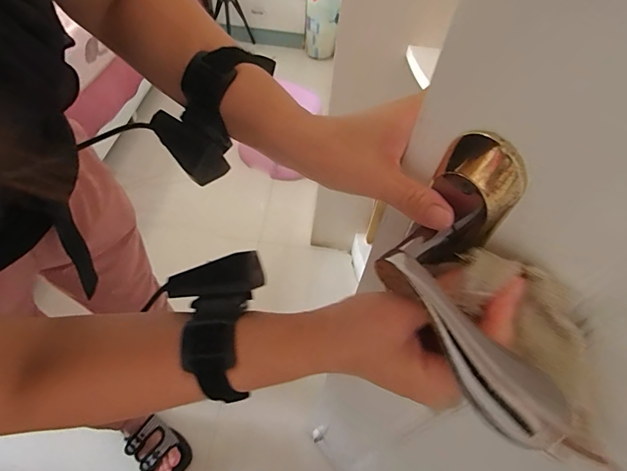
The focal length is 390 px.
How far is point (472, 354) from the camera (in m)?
0.197
